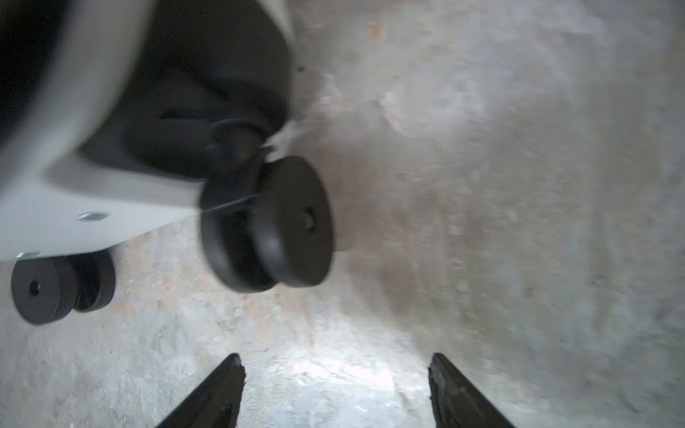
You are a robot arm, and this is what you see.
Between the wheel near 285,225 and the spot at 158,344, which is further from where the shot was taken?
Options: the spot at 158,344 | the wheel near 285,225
the spot at 158,344

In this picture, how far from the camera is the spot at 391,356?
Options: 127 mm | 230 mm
127 mm

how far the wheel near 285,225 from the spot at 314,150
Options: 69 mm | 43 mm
69 mm

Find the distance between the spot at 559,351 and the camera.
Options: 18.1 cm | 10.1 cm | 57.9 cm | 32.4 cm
10.1 cm

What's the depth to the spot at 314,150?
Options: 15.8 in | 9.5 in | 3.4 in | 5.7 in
5.7 in

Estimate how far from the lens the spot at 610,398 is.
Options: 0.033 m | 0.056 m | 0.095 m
0.095 m

